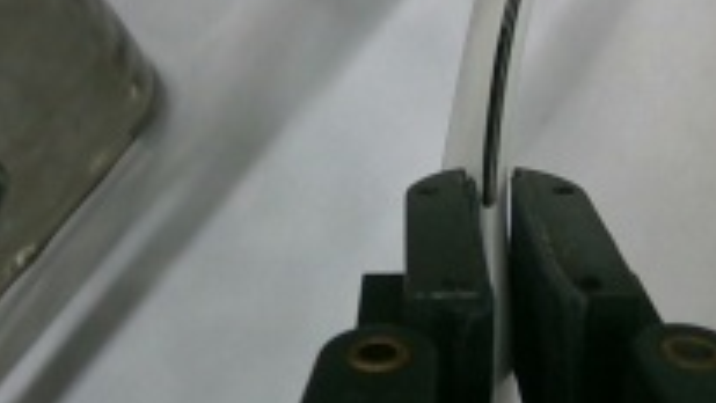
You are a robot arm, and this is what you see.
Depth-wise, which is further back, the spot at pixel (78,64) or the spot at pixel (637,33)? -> spot at pixel (637,33)
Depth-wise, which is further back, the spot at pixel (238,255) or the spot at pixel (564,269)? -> spot at pixel (238,255)
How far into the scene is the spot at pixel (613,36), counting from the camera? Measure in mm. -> 170
